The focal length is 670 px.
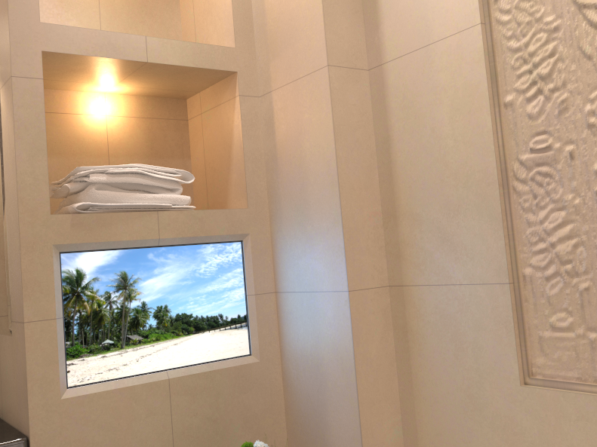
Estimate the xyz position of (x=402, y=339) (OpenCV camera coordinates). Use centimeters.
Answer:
(29, 33, 190)

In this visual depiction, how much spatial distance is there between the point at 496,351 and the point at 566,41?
0.74 m

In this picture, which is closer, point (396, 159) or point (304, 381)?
point (396, 159)

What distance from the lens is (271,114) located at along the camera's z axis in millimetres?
2134

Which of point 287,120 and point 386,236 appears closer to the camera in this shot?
point 386,236

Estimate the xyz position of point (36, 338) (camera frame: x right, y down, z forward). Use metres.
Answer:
(-0.67, 0.29, 1.73)

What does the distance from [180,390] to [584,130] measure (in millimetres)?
1282

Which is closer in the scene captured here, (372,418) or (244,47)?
(372,418)

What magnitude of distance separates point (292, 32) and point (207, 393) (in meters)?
1.11

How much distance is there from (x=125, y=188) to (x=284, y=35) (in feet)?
2.21

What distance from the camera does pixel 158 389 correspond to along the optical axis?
1.91 metres

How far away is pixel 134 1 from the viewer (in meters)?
2.37

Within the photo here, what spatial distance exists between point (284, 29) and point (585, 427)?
1.38 metres

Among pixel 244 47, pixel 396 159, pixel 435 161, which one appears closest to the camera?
pixel 435 161

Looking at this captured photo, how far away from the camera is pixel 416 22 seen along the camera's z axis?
1.80 m

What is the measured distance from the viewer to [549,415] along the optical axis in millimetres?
1517

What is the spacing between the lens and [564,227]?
58.8 inches

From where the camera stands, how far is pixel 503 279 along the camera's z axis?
160 centimetres

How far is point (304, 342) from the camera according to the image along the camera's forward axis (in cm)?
203

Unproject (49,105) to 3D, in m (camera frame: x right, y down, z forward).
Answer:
(-0.81, -0.38, 2.17)

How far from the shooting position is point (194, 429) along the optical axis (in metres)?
1.96

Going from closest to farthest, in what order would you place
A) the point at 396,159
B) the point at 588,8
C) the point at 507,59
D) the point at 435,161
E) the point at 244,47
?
the point at 588,8, the point at 507,59, the point at 435,161, the point at 396,159, the point at 244,47

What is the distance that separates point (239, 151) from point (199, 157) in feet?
0.93
